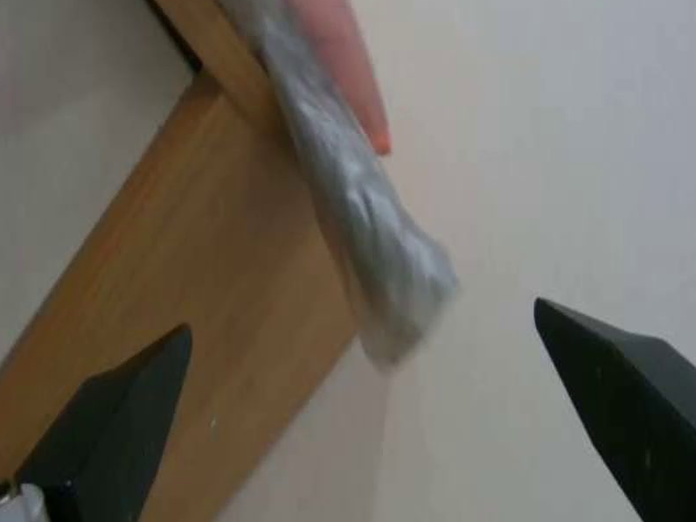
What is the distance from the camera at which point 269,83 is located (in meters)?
0.161

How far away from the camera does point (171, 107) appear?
0.148m

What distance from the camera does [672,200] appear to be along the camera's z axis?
15.41 inches

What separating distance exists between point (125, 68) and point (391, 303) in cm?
11.3

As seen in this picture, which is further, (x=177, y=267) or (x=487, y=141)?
(x=487, y=141)

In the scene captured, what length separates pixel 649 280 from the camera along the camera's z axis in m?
0.387

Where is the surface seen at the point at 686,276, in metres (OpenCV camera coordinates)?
(0.294, 0.011, 0.379)

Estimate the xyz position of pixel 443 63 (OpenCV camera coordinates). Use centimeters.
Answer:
(10.3, -16.0, 47.4)

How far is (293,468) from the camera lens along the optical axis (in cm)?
45.5

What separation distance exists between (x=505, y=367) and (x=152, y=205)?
34.8cm

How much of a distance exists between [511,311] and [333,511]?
9.23 inches

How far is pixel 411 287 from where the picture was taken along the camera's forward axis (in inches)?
5.93

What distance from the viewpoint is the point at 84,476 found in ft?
0.249

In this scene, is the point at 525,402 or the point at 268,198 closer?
the point at 268,198

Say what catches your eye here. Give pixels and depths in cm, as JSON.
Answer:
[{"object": "garbage bag", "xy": [384, 254], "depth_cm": 14.9}]

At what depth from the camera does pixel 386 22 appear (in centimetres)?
50.2

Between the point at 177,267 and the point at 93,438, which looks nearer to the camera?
the point at 93,438

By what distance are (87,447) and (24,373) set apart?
112 mm
